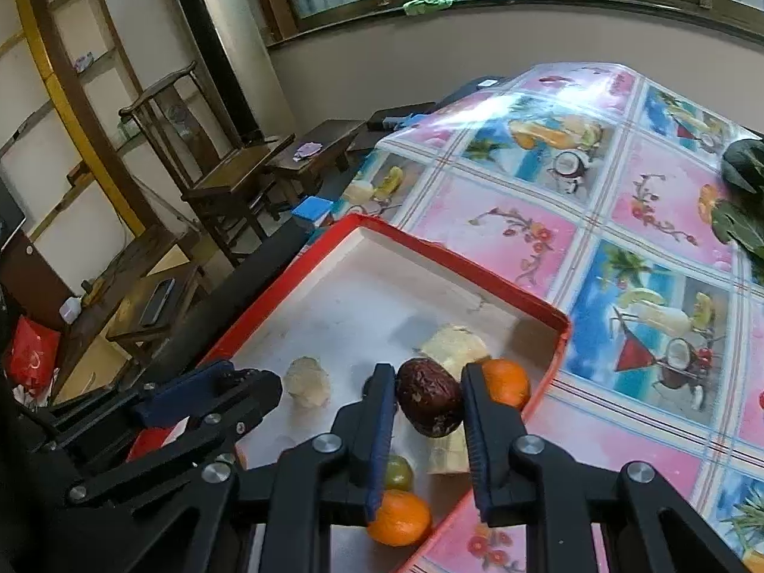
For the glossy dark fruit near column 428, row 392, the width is 2.6 centimetres.
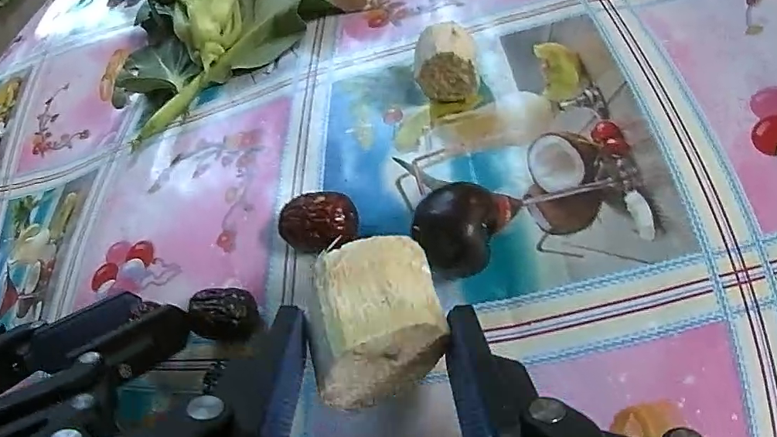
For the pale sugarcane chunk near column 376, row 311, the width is 3.1 centimetres.
